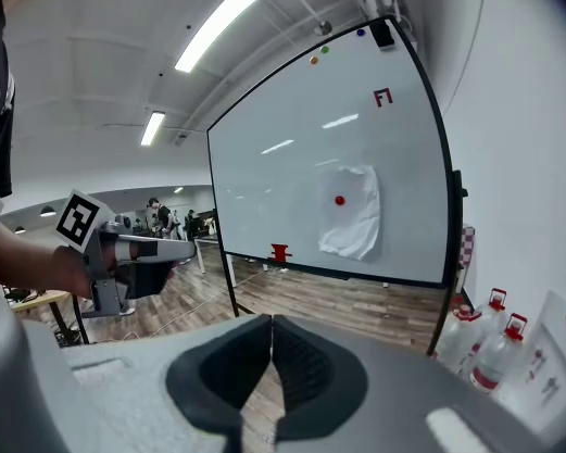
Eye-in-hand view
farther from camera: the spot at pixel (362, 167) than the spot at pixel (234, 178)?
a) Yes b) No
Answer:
b
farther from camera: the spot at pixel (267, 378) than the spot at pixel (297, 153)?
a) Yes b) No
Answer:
a
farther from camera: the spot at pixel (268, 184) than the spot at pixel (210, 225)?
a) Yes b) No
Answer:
b
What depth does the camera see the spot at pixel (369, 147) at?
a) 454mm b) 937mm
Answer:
a
